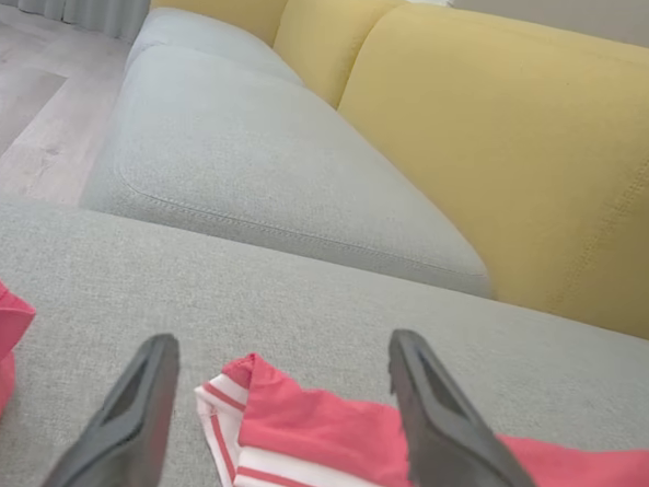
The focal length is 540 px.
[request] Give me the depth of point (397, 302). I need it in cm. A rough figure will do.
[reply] approx. 46 centimetres
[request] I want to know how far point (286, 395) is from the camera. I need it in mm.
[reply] approx. 236 millimetres
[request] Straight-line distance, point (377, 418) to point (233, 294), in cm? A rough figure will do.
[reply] approx. 15 centimetres
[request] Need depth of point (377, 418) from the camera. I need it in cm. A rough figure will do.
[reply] approx. 26 centimetres
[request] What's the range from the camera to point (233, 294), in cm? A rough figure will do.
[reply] approx. 37 centimetres
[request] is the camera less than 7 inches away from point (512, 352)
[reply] no
